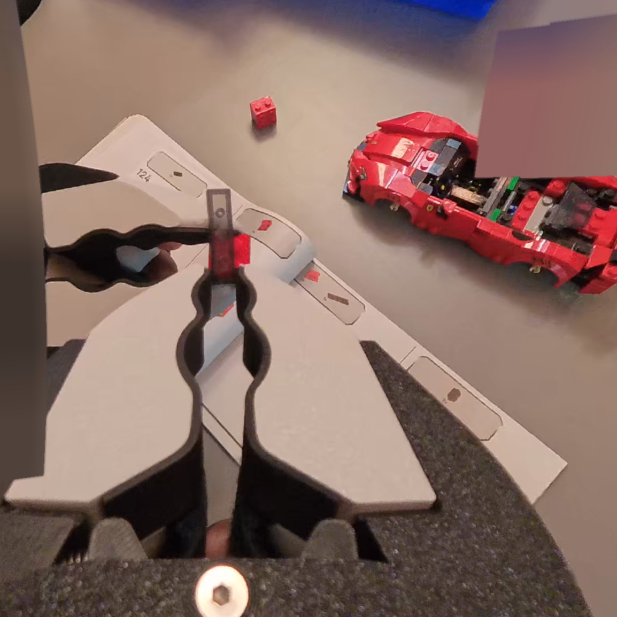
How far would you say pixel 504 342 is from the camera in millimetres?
276

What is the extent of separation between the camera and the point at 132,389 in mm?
78

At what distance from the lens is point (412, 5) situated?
36.4 centimetres

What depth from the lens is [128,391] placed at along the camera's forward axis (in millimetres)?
77

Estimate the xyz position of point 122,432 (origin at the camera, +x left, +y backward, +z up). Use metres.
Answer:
(0.032, -0.070, -0.021)

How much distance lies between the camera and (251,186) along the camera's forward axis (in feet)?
1.018

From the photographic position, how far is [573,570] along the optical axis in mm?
240

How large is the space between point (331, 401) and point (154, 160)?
29.1cm

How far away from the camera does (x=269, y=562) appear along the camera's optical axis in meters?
0.054

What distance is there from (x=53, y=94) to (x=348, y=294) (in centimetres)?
30.8

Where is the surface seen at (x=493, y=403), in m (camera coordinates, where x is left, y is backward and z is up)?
(-0.098, -0.265, -0.052)

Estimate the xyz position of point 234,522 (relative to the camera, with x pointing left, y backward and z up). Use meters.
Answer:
(0.043, -0.238, -0.118)

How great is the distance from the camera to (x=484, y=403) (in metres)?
0.265

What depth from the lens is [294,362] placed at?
0.091 m
